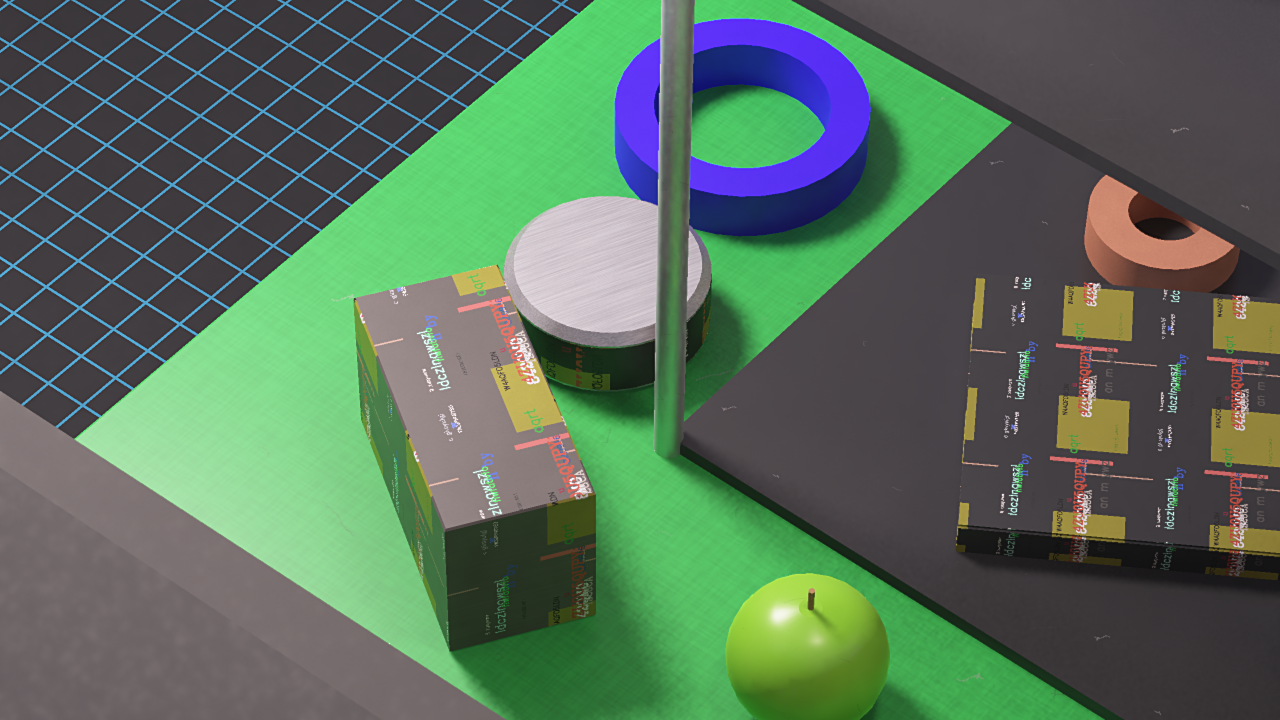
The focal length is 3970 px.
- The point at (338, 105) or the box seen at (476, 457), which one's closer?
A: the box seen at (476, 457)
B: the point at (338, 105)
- A
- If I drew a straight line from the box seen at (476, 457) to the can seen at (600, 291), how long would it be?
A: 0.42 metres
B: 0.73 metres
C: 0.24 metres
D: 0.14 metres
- D
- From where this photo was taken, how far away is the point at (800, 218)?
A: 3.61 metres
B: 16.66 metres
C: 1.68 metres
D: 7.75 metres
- C
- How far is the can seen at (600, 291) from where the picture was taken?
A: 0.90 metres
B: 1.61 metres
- B
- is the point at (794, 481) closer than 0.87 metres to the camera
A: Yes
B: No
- B
